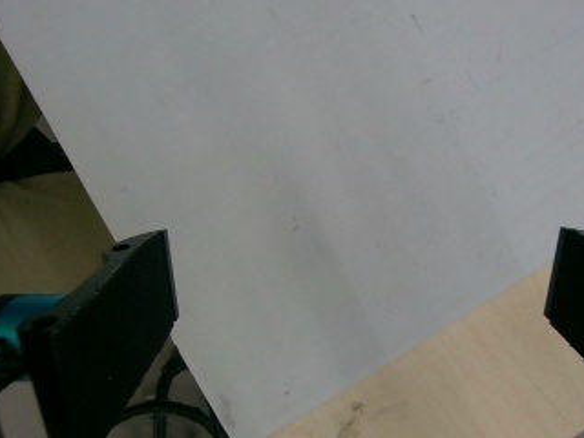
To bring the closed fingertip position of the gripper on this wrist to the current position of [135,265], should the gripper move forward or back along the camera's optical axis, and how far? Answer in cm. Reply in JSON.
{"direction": "back", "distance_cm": 2.6}

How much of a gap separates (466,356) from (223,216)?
0.635 ft

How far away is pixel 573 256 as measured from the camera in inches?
3.37

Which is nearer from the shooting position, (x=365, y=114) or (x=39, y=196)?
(x=365, y=114)

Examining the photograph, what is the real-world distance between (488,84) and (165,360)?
71.6cm

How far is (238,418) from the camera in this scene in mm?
247

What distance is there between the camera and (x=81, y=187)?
40.5cm

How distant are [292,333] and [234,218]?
81mm

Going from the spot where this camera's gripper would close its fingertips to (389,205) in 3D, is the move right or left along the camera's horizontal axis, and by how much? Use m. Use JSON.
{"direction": "right", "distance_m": 0.047}

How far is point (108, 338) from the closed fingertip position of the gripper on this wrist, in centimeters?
6.4

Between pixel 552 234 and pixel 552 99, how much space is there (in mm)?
92

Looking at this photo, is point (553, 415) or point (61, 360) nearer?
point (61, 360)

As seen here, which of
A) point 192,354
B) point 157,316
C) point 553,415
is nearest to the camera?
point 157,316

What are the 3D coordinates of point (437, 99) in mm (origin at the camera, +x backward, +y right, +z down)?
(-257, 96, -79)

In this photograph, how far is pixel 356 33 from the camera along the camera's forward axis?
0.258 meters

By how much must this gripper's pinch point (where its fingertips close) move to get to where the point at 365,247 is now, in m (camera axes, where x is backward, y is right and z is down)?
(-0.141, 0.032, 0.012)

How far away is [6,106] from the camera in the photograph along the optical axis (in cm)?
40.7

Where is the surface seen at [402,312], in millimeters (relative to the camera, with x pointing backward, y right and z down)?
(-251, 71, 60)

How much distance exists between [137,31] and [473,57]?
0.723 ft

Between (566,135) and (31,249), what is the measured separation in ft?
1.459

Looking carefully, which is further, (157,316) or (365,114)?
(365,114)

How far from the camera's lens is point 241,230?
25.2cm

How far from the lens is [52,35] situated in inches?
10.14

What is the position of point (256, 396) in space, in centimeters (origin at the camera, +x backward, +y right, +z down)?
(-24.8, -2.2, 11.1)

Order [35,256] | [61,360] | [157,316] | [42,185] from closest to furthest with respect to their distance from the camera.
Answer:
[61,360] < [157,316] < [35,256] < [42,185]

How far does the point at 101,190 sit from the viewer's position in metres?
0.253

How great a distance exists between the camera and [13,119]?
0.417 m
